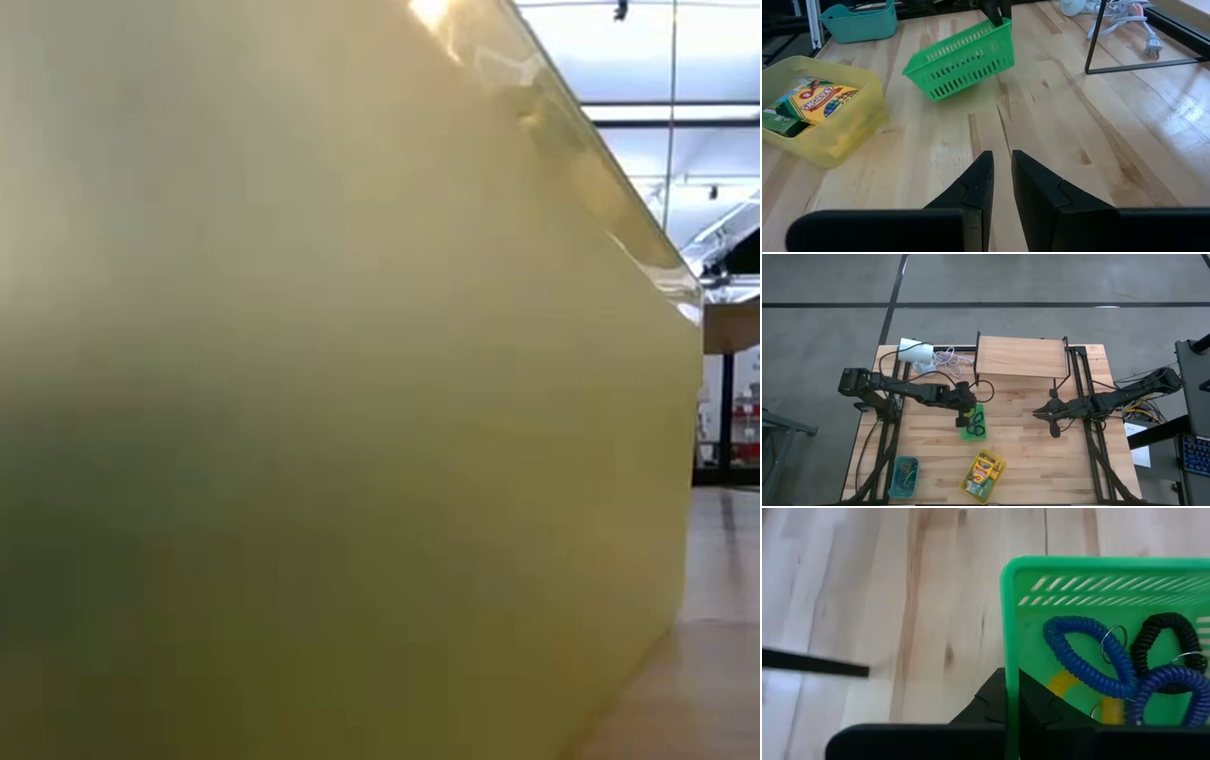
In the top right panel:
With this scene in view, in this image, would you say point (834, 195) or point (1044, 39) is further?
point (1044, 39)

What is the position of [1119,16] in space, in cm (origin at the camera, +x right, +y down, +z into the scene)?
(26.4, -21.6, 44.5)

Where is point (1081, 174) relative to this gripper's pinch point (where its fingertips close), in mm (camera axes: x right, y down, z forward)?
(95, 34, 138)

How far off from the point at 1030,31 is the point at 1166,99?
0.950 feet

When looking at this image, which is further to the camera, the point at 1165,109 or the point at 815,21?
the point at 815,21

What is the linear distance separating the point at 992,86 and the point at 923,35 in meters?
0.263

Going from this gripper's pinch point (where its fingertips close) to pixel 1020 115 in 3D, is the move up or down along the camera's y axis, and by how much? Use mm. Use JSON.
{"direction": "up", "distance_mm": 32}

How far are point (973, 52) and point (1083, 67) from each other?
20.5cm

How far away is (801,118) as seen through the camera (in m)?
0.295

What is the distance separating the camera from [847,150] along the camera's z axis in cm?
28.4

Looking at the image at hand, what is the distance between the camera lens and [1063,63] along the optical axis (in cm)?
39.7

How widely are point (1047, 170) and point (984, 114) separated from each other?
0.246m

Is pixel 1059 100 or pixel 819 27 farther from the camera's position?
pixel 819 27

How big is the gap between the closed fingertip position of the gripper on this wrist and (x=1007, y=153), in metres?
0.166

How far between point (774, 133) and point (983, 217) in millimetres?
292

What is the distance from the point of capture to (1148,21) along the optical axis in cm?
48.4

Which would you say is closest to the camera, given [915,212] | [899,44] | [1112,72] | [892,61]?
[915,212]

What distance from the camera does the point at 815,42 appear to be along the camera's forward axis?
525 mm

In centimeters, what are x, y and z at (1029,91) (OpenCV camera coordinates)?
(6.9, -5.4, 35.3)

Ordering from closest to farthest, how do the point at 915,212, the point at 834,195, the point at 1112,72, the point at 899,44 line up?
the point at 915,212 → the point at 834,195 → the point at 1112,72 → the point at 899,44

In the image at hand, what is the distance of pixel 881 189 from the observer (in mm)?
252

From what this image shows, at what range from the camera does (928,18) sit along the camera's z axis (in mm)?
602

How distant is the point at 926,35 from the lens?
0.531m

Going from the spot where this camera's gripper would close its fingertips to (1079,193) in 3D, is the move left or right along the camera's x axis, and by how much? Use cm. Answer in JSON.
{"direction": "right", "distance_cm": 1.7}

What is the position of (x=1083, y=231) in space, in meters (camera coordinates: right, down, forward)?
(0.021, 0.022, 0.047)

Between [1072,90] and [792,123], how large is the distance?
39.2 centimetres

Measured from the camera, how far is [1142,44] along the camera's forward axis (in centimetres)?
42.4
